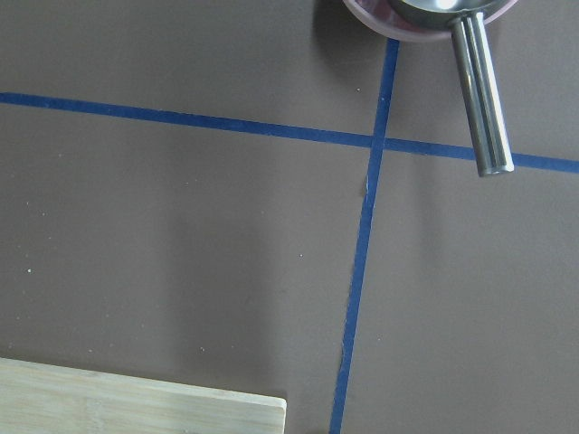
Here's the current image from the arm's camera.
<question>The spot at pixel <36, 184> vs the ladle handle seen at <479, 99>, which is nearer the lens?</question>
<answer>the ladle handle seen at <479, 99></answer>
<question>I'd like the distance from the camera to the spot at pixel <74, 150>.</question>
<answer>36.9 cm</answer>
<question>Along the viewing direction, how far away is the spot at pixel <165, 222>?</question>
<answer>37.0 cm</answer>
<question>What's the range from the camera to the spot at pixel <279, 59>?</question>
<answer>35.0 cm</answer>
<question>Please tell me the depth of the spot at pixel <18, 60> as seen from the camera.</question>
<answer>36.4 cm</answer>
<question>How far away from the viewer does the spot at pixel <376, 180> sit?</question>
<answer>35.5 cm</answer>
